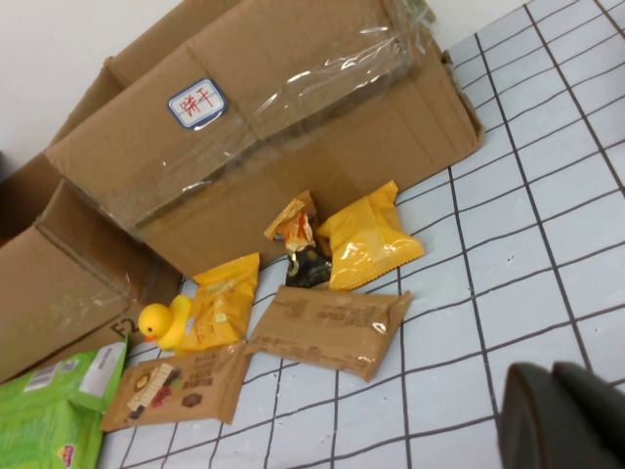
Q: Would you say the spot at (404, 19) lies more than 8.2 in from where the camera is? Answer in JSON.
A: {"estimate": true}
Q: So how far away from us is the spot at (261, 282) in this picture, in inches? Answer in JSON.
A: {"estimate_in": 19.8}
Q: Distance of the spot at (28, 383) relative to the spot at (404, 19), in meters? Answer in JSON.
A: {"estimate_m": 0.419}
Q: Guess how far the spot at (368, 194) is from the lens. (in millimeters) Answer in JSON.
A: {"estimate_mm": 475}
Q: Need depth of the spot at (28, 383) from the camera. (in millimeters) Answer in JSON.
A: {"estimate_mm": 510}
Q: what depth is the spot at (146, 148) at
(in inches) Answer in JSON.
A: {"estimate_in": 16.9}
